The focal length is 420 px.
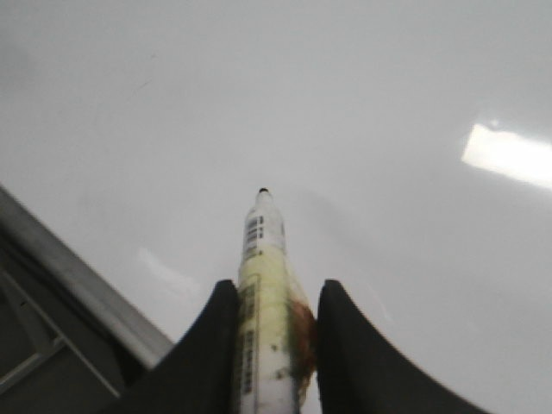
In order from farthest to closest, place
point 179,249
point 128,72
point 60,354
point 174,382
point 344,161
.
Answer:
1. point 60,354
2. point 128,72
3. point 179,249
4. point 344,161
5. point 174,382

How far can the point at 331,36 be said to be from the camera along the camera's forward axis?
277 mm

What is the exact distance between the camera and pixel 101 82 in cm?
33.9

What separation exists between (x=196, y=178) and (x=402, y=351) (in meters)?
0.162

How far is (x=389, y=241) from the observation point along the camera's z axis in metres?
0.226

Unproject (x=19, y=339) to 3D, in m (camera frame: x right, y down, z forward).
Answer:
(-0.693, 0.377, 1.136)

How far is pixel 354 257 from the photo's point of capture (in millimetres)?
230

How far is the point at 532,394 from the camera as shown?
18.7 cm

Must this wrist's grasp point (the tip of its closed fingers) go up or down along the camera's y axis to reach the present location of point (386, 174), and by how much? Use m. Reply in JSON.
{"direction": "up", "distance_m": 0.045}

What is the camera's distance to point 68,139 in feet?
1.090

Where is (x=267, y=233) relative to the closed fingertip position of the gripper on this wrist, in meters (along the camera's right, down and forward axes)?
(-0.004, -0.021, 0.007)

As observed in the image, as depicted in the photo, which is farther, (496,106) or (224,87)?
(224,87)

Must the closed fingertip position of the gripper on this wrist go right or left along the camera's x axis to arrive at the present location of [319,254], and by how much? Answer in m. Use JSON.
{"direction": "right", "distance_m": 0.022}

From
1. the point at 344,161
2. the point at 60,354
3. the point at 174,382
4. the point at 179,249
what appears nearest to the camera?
the point at 174,382

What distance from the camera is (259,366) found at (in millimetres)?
95

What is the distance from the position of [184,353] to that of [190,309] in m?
0.184

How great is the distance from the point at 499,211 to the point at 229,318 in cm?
17.0

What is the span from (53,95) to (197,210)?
0.184 m

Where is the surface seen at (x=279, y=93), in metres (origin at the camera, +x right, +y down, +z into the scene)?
(0.000, -0.069, 0.278)

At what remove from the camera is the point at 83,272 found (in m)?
0.285

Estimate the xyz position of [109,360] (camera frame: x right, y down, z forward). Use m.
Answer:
(-0.219, 0.211, 0.551)

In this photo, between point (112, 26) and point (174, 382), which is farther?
point (112, 26)

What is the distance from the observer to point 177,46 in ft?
1.056

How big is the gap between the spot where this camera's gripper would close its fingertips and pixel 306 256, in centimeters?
12.3

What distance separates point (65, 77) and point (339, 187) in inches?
10.20

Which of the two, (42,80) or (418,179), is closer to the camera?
(418,179)

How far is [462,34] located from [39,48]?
13.75 inches
